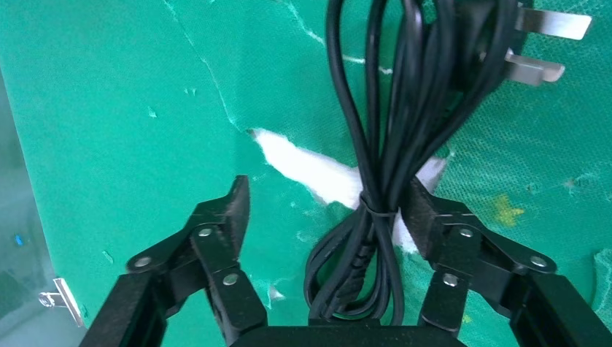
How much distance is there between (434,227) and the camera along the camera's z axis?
123 mm

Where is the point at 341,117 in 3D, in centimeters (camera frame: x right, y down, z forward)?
(1.8, -2.8, 16.0)

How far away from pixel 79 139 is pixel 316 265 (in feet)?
0.70

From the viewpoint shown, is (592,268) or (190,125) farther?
(190,125)

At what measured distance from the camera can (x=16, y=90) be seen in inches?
10.10

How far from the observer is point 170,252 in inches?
4.23

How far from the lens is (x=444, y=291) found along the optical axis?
8.5 cm

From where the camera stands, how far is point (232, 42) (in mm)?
167

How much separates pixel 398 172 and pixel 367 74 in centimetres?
4.4

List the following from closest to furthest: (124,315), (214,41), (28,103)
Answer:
(124,315), (214,41), (28,103)

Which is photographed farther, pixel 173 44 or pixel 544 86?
pixel 173 44

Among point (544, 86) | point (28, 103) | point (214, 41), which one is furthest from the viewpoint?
point (28, 103)

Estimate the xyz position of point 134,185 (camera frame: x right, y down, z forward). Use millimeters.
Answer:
(-132, 10, 244)

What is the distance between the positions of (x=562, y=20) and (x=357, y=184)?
0.341 feet

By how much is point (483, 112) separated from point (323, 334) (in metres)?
0.11

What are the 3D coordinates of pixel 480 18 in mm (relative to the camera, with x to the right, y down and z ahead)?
(58, -51, 105)

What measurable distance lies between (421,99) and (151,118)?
17.2 cm

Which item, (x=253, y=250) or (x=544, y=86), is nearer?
(x=544, y=86)

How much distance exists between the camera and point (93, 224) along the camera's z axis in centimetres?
29.1

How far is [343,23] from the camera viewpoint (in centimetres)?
14.2

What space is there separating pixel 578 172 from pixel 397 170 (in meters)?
0.07

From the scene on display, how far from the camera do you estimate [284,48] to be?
15.8cm

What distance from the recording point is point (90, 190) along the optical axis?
27.2 cm
